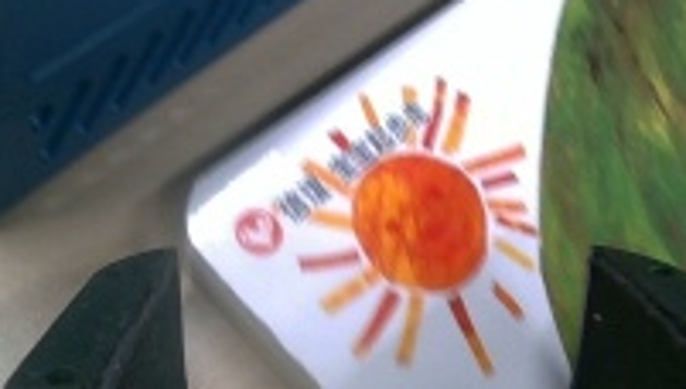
* **the spot at pixel (223,359) distance from viewpoint:** 110 millimetres
* **the spot at pixel (670,243) / the spot at pixel (305,305) distance:** 59 millimetres
* **Euclidean the spot at pixel (646,261)–the spot at pixel (346,373):** 45 millimetres
* **depth at the spot at pixel (305,305):** 113 millimetres
* **camera-to-spot at pixel (346,373) distance:** 110 millimetres
